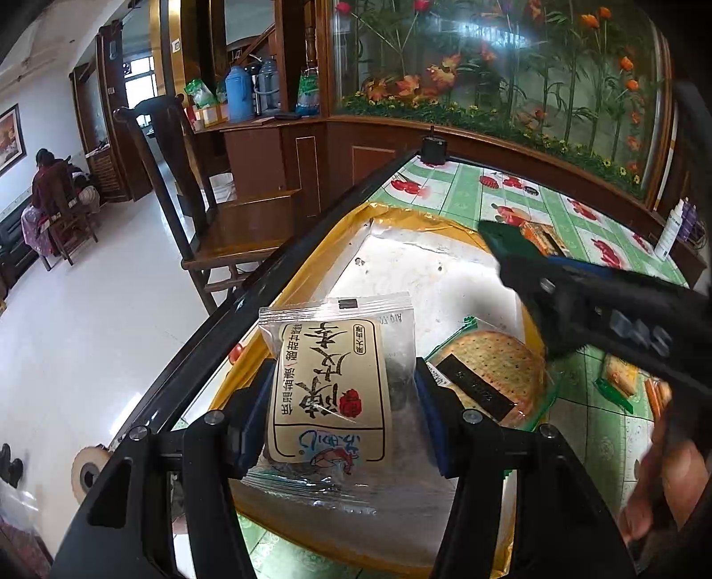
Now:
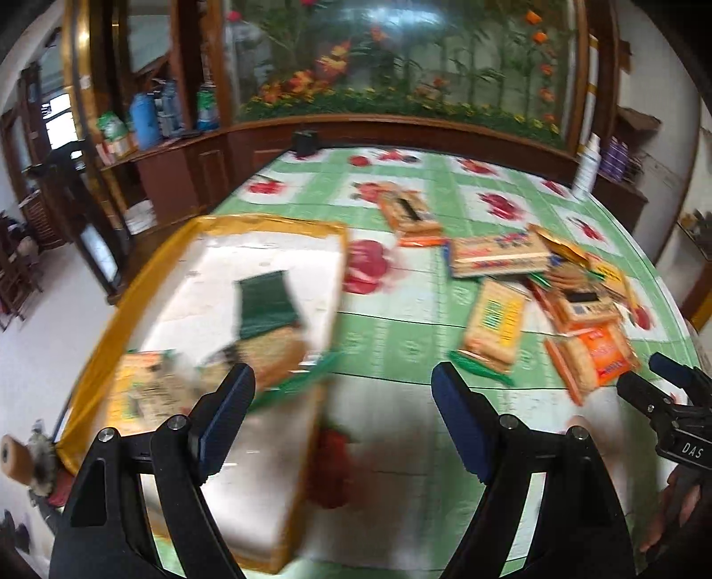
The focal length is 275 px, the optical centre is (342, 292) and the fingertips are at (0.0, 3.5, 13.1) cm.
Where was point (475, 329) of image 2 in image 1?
[615, 363]
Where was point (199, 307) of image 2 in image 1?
[376, 298]
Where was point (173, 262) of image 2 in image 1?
[344, 244]
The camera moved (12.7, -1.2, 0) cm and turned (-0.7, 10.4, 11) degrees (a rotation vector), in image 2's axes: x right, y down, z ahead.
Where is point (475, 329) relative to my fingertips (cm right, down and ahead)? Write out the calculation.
Match in image 1: (615, 363)
Lens distortion: too large to triangulate
Depth ≈ 19.6 cm
Right of the camera ≈ 10.4 cm
Down from the camera ≈ 2.9 cm
From the fingertips = (right, down, depth) − fingertips = (10.4, 2.9, 19.6) − (0.0, 3.5, 13.1) = (10.4, -0.6, 6.5) cm
Between the fingers? no
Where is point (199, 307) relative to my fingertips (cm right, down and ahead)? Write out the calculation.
Match in image 1: (376, 298)
Lens distortion: too large to triangulate
Depth ≈ 24.4 cm
Right of the camera ≈ -14.0 cm
Down from the camera ≈ 1.6 cm
From the fingertips = (right, down, depth) − fingertips = (-14.0, 1.6, 24.4) − (0.0, 3.5, 13.1) = (-14.0, -1.9, 11.3) cm
Between the fingers? no
